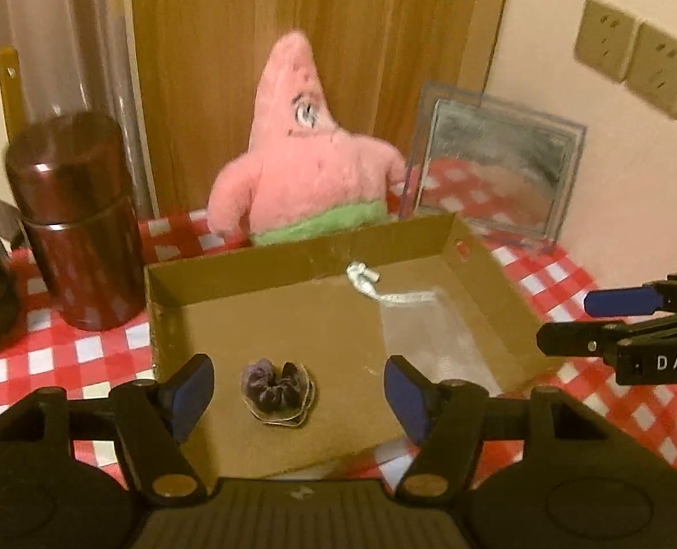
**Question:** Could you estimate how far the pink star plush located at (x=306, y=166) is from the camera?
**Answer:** around 39.1 centimetres

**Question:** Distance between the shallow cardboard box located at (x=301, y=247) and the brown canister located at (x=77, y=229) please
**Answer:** around 20.8 centimetres

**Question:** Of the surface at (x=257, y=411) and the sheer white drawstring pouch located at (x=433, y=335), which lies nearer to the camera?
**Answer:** the surface at (x=257, y=411)

